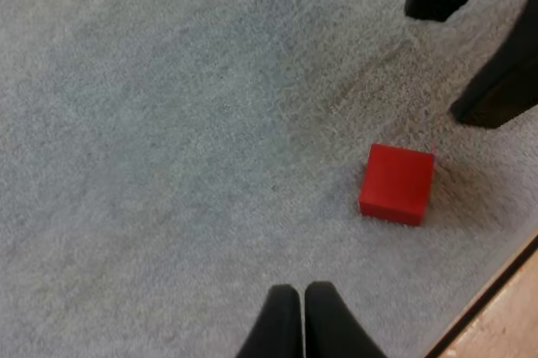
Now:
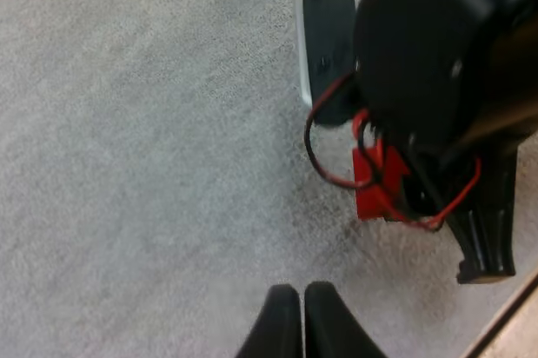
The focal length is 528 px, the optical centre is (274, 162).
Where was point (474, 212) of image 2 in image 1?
moved
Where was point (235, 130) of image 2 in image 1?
[212, 88]
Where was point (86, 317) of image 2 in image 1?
[48, 286]
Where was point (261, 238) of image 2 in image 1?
[238, 204]
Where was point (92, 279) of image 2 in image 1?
[55, 245]
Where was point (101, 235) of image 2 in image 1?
[64, 198]
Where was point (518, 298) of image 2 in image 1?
[508, 269]
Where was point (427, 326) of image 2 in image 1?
[412, 297]
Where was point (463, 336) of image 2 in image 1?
[450, 308]
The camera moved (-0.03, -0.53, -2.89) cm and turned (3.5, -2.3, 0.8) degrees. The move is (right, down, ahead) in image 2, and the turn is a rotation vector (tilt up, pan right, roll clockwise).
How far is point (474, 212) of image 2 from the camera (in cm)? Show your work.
Same point in image 1: it moved, so can't triangulate
Depth by eye ≈ 26.1 cm
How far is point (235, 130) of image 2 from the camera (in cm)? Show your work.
Same point in image 1: (212, 88)
Lens distortion: small
Corrected for the turn = (212, 88) rotated by (-3.5, 2.3, -0.8) degrees = (233, 122)
Shift in y = 122 - 130 = -8 px, too small to triangulate
Depth by eye ≈ 44.4 cm
